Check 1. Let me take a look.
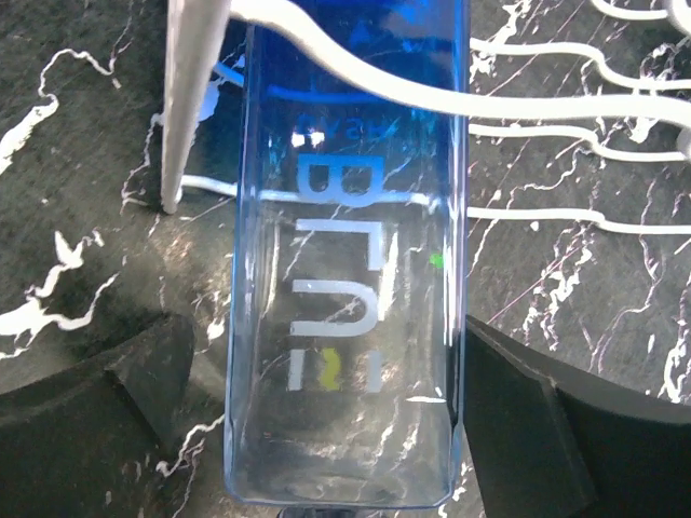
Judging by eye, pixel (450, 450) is 12 centimeters from the camera.
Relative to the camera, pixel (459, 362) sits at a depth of 12 centimeters.
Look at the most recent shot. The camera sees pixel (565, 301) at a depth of 24 centimeters.
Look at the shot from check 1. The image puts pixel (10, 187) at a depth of 15 centimeters.
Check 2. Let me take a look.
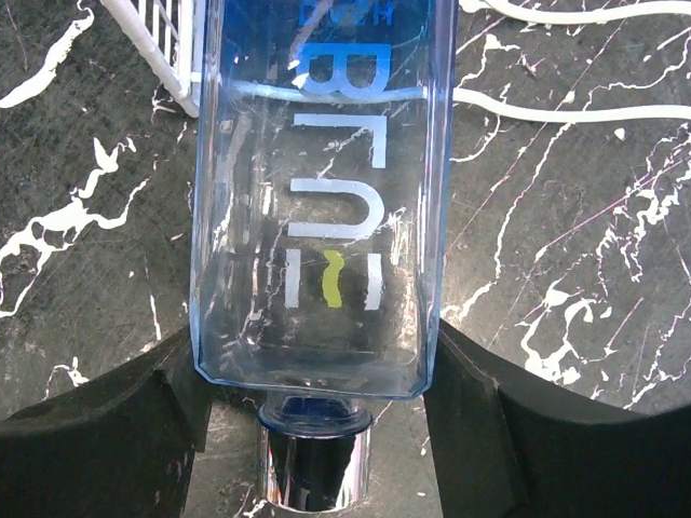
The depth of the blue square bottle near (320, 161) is 11 centimeters.
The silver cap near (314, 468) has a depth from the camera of 12 centimeters.
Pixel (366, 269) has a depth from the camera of 11 centimeters.
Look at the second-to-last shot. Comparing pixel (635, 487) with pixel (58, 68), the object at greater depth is pixel (58, 68).
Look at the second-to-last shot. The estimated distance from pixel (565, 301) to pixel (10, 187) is 25 centimeters.
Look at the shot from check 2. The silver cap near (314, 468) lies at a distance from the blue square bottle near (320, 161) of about 8 centimeters.
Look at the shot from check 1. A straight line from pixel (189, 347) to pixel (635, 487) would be 12 centimeters long.
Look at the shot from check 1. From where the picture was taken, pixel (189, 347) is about 15 centimeters away.
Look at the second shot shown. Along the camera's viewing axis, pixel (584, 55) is 20 centimeters out.
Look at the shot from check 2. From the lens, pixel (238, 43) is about 11 centimeters away.
